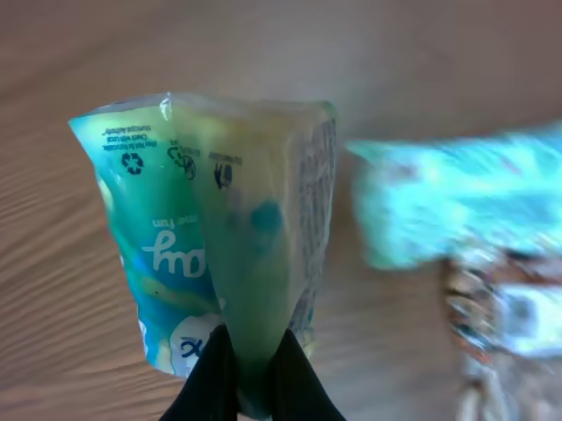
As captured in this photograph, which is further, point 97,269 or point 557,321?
point 97,269

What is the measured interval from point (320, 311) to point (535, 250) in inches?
5.24

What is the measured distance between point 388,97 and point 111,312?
24.4 centimetres

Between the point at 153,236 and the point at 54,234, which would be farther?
the point at 54,234

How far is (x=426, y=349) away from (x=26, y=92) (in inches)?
12.91

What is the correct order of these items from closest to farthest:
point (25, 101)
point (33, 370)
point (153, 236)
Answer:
point (153, 236) < point (25, 101) < point (33, 370)

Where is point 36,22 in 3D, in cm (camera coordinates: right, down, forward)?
(-16.6, -12.8, 24.8)

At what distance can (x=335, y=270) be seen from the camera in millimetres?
257

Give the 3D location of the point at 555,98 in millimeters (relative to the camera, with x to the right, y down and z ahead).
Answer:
(163, -67, 231)

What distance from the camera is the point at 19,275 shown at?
27.6 cm

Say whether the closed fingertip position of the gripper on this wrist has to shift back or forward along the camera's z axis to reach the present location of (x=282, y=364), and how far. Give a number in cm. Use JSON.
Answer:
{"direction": "back", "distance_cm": 2.2}

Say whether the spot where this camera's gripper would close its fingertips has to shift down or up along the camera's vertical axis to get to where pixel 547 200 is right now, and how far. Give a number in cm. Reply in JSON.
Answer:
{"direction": "up", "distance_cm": 4.0}

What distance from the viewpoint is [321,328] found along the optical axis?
0.264 m

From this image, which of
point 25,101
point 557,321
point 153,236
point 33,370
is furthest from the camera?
point 33,370

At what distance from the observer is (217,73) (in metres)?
0.244

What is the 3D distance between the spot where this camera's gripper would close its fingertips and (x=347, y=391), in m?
0.204

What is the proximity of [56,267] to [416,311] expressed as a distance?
0.258 meters

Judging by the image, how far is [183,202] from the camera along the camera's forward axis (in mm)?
100

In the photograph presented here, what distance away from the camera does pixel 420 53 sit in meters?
0.234

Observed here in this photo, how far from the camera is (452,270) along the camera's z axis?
0.244 m

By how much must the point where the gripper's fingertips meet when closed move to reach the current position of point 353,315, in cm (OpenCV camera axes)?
(5.3, 3.7, 16.6)

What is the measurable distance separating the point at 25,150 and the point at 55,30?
8.5cm

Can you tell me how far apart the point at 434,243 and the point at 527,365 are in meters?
0.098

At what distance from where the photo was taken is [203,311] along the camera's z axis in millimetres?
108

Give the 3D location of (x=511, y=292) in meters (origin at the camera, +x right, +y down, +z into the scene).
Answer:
(0.132, 0.047, 0.222)

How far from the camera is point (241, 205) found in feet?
0.282

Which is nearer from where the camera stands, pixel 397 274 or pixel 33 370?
pixel 397 274
